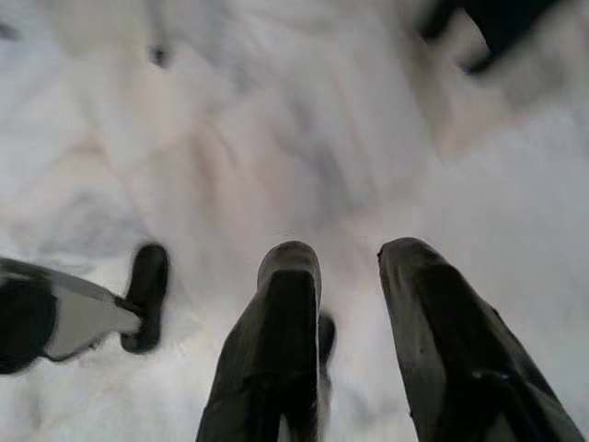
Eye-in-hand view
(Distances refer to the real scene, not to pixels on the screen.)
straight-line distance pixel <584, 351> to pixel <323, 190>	493 mm.
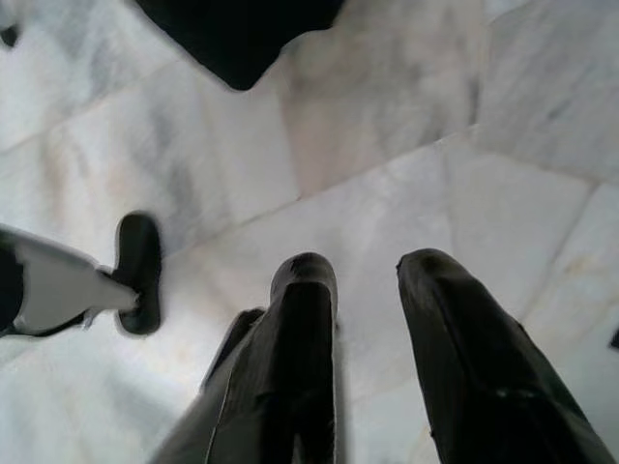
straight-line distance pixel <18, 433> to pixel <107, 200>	442 mm.
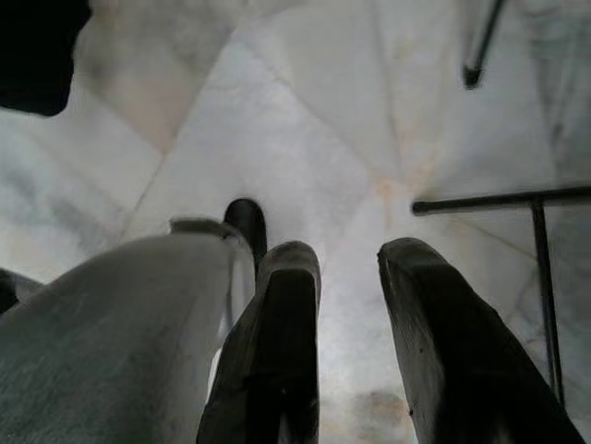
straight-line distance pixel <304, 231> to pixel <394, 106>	260 mm.
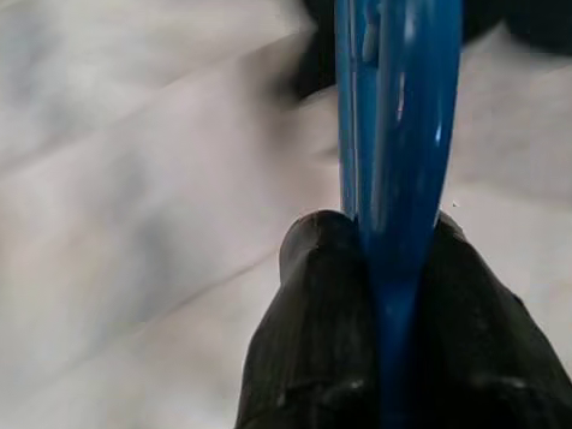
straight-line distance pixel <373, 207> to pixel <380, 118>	12 mm.
